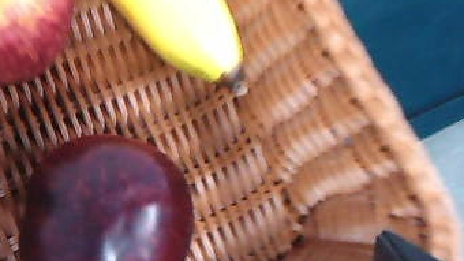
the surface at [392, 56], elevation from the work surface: 0.0 centimeters
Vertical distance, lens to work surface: 26.4 centimeters
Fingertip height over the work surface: 13.9 centimeters
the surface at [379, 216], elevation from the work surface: 4.8 centimeters
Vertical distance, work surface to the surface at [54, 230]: 6.6 centimeters
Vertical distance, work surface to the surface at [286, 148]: 2.2 centimeters
